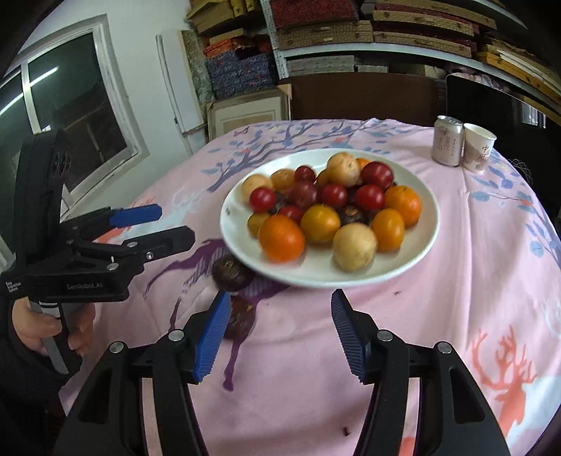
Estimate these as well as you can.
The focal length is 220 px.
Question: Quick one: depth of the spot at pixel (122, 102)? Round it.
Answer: 85 centimeters

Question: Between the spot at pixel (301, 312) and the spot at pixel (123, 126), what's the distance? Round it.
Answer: 149 centimeters

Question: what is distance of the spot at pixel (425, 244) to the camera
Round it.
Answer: 16 centimeters

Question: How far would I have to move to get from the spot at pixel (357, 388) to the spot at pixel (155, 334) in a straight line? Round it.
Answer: 20 centimeters

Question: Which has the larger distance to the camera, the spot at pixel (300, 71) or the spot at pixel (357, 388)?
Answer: the spot at pixel (300, 71)

